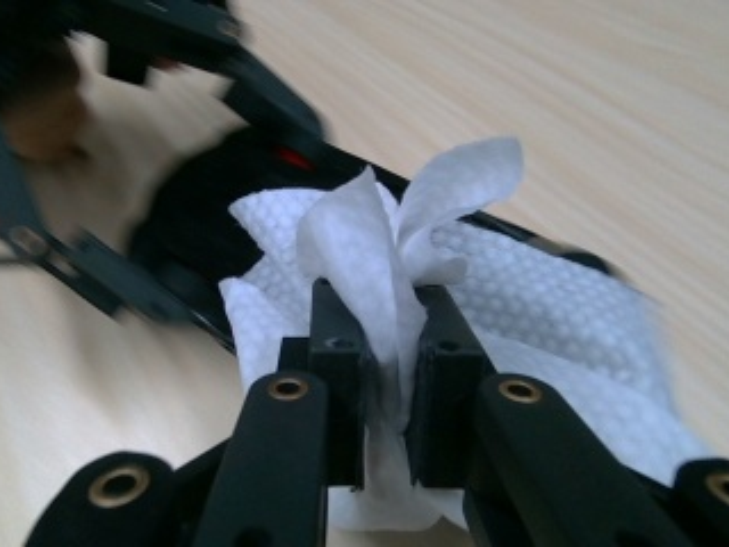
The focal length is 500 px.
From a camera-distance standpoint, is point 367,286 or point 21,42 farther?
point 21,42

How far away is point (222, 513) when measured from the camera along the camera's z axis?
1.82 inches

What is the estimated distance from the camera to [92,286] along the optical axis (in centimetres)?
12.8

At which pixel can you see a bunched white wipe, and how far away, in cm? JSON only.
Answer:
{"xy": [529, 299], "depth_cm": 10.6}

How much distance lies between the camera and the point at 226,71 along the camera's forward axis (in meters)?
0.16

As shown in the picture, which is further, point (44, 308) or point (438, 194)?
point (44, 308)

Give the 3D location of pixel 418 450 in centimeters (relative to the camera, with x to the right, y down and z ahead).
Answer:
(0.8, 2.8, 7.8)

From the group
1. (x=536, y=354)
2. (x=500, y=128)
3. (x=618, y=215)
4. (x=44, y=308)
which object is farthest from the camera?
(x=500, y=128)

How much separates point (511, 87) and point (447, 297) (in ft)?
0.58

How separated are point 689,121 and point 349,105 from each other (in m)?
0.14

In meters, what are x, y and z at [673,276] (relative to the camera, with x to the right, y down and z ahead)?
(0.101, 0.001, 0.171)

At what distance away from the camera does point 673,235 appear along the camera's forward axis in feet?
0.60

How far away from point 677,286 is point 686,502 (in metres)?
0.14

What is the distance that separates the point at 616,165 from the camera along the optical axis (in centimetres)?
20.3

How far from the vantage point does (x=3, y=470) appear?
0.13 metres

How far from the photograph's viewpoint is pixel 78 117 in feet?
0.62

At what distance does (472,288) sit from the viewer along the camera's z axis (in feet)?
0.36

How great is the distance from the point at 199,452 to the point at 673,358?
0.462 feet
